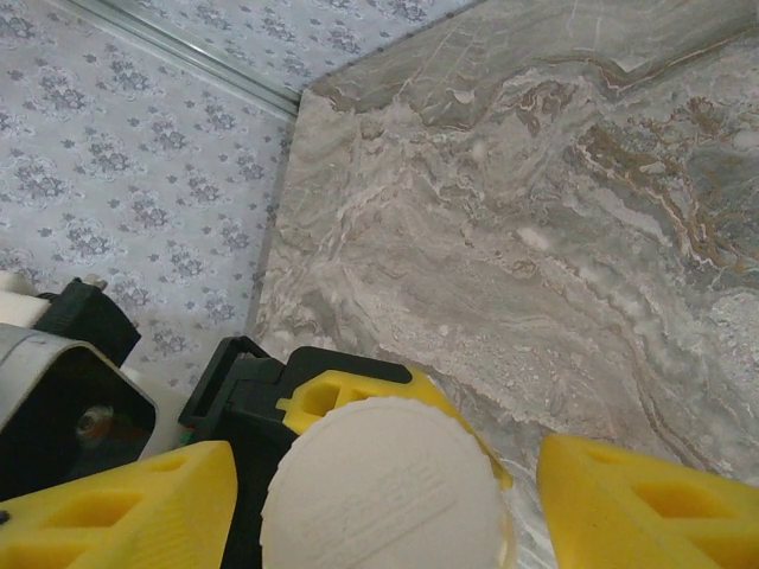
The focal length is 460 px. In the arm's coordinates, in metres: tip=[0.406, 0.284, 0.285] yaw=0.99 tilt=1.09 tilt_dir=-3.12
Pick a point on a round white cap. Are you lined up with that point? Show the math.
Round white cap: at (386, 485)
Going straight down, the gripper lands at: (725, 459)
Error right in the image ≈ 0.012 m (as if seen from straight overhead; perspective puts the point's pixel left of the landing spot)
Error up in the image ≈ -0.004 m
Image right, in the arm's axes = (cos(yaw), sin(yaw)) = (cos(0.99), sin(0.99)) = (0.549, 0.836)
Image up, in the arm's axes = (-sin(yaw), cos(yaw)) = (-0.836, 0.549)
Move = error right × image right + error up × image up = 0.012 × (0.549, 0.836) + (-0.004) × (-0.836, 0.549) = (0.010, 0.008) m
New position = tip + move = (0.406, 0.284) + (0.010, 0.008) = (0.416, 0.292) m
Length of the move = √(0.010² + 0.008²) = 0.013 m
Lined up (within 0.02 m)? 0.013 < 0.02, so yes
